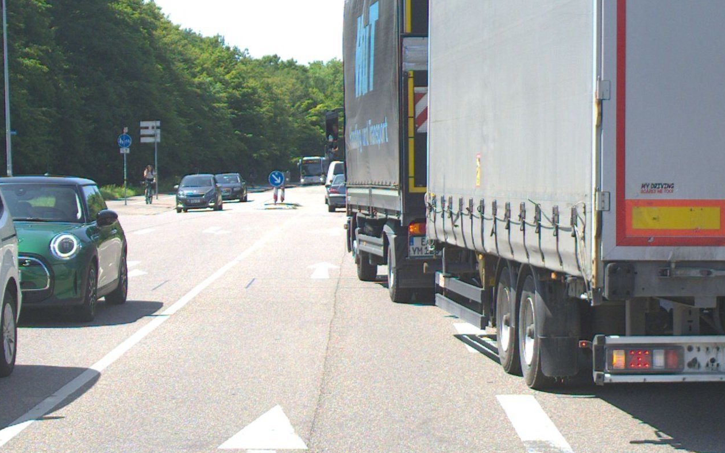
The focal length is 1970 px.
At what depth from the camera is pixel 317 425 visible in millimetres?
11831

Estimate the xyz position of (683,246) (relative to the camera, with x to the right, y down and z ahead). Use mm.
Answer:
(1663, 104, 10233)

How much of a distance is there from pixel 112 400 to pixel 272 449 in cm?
267

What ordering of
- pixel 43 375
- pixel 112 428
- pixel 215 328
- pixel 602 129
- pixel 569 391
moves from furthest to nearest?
pixel 215 328, pixel 43 375, pixel 569 391, pixel 112 428, pixel 602 129

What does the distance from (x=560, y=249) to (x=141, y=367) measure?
14.0 feet

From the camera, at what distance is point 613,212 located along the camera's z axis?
1047 centimetres

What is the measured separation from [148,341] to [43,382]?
3244 mm

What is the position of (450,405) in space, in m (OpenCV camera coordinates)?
(0.57, 1.16, 12.85)

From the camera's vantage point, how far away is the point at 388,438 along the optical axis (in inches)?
441

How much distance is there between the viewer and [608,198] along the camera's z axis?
10716mm

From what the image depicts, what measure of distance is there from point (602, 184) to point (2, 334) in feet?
15.6

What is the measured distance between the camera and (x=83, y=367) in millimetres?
15022

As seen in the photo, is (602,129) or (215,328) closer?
(602,129)

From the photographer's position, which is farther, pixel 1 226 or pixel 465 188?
pixel 465 188

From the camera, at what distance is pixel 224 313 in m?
20.2

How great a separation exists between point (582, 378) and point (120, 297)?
10.9 m

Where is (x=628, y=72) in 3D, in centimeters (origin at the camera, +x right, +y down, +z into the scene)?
(138, -80, 1023)

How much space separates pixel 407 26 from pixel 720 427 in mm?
9314

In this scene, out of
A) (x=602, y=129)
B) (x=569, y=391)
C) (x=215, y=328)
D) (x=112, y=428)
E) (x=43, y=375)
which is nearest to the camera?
(x=602, y=129)

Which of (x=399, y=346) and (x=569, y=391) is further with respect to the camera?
(x=399, y=346)

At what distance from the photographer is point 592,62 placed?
11016 mm

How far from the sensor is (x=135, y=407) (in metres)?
12.6

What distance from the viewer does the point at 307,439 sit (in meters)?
11.2
